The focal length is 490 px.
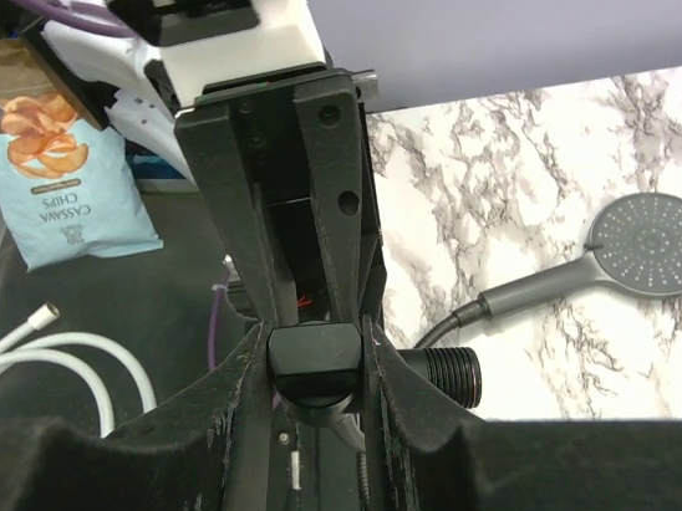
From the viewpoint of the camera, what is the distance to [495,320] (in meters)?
0.520

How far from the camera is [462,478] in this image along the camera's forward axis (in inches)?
1.38

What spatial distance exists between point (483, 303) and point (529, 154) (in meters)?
0.232

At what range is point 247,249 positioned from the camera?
0.189 m

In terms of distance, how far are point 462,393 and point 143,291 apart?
545 mm

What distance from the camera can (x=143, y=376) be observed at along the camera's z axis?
546 millimetres

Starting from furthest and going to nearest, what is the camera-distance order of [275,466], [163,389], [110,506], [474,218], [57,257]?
[57,257]
[474,218]
[163,389]
[275,466]
[110,506]

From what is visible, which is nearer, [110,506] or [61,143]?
[110,506]

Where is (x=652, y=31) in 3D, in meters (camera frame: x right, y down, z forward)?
(0.408, -0.293, 0.643)

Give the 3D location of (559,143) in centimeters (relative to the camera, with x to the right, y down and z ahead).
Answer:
(27.6, -14.1, 61.9)

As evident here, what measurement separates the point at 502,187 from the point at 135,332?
481 mm

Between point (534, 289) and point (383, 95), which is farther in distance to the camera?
point (383, 95)

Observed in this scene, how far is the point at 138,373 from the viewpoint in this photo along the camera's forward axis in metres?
0.547

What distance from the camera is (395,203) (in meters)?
0.618

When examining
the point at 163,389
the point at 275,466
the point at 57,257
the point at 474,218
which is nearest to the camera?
the point at 275,466

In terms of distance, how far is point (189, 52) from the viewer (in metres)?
0.183

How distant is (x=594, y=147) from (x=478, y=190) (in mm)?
154

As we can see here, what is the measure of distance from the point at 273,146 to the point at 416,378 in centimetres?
12.7

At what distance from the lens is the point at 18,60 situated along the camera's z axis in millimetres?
575

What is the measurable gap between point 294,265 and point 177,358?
1.247 feet

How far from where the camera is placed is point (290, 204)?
0.216 m

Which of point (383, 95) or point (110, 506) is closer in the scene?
point (110, 506)

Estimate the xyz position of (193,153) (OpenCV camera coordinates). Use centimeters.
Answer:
(-5.4, -3.8, 18.1)
